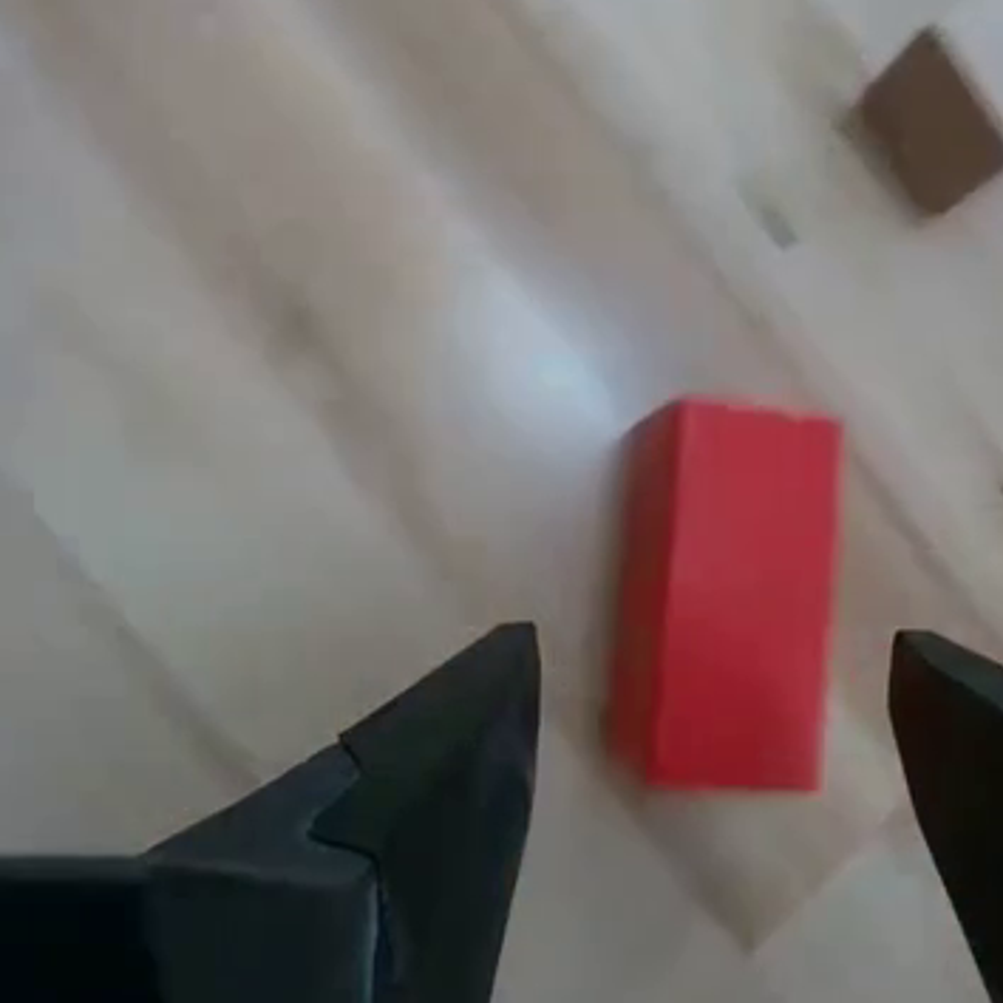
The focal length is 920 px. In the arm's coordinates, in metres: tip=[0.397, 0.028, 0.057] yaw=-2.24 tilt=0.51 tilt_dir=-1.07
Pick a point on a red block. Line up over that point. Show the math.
Red block: pixel (726, 630)
Where the gripper would land: (665, 650)
Offset right in the picture ≈ 0.010 m
Offset up in the picture ≈ 0.002 m
Picture right, in the arm's axes = (cos(yaw), sin(yaw)) = (cos(-2.24), sin(-2.24)) = (-0.620, -0.784)
Picture up, in the arm's axes = (-sin(yaw), cos(yaw)) = (0.784, -0.620)
Move = offset right * picture right + offset up * picture up = 0.010 * (-0.620, -0.784) + 0.002 * (0.784, -0.620) = (-0.005, -0.009) m
Goal = tip + move = (0.397, 0.028) + (-0.005, -0.009) = (0.392, 0.019) m
Length of the move = sqrt((-0.005)^2 + (-0.009)^2) = 0.010 m
Lined up already (within 0.02 m)? 0.010 < 0.02, so yes
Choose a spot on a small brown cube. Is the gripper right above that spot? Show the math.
Small brown cube: pixel (936, 120)
Where the gripper would land: (665, 650)
Offset right in the picture ≈ 0.055 m
Offset up in the picture ≈ 0.097 m
Picture right, in the arm's axes = (cos(yaw), sin(yaw)) = (cos(-2.24), sin(-2.24)) = (-0.620, -0.784)
Picture up, in the arm's axes = (-sin(yaw), cos(yaw)) = (0.784, -0.620)
Move = offset right * picture right + offset up * picture up = 0.055 * (-0.620, -0.784) + 0.097 * (0.784, -0.620) = (0.042, -0.103) m
Goal = tip + move = (0.397, 0.028) + (0.042, -0.103) = (0.439, -0.075) m
Length of the move = sqrt(0.042^2 + (-0.103)^2) = 0.111 m
Lined up (within 0.02 m)? 0.111 >= 0.02, so no
